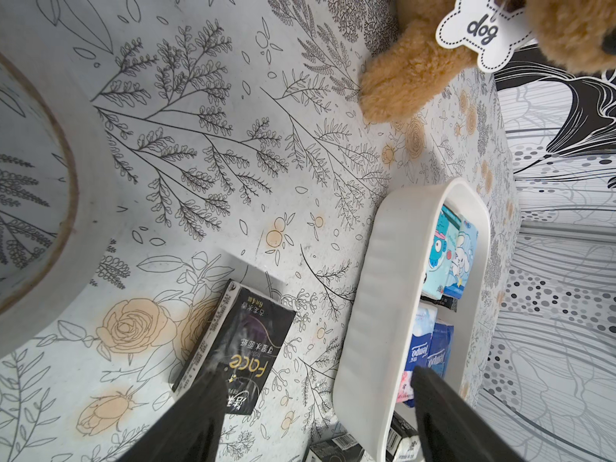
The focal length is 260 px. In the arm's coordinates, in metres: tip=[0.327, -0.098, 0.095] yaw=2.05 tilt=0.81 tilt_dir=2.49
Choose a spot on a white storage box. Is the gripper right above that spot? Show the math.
White storage box: pixel (390, 284)
Where the gripper would land: (232, 318)
Gap right in the image ~ 0.126 m
Gap up in the image ~ -0.008 m, ignoring height (the point only appears above the landing spot because of the viewpoint)
Image right, in the arm's axes = (cos(yaw), sin(yaw)) = (cos(2.05), sin(2.05)) = (-0.461, 0.887)
Image up, in the arm's axes = (-sin(yaw), cos(yaw)) = (-0.887, -0.461)
Move = gap right * image right + gap up * image up = 0.126 * (-0.461, 0.887) + (-0.008) * (-0.887, -0.461) = (-0.051, 0.115) m
Goal = tip + move = (0.327, -0.098) + (-0.051, 0.115) = (0.276, 0.017) m
Distance to move = sqrt((-0.051)**2 + 0.115**2) = 0.126 m
Lined up (within 0.02 m)? 0.126 >= 0.02, so no
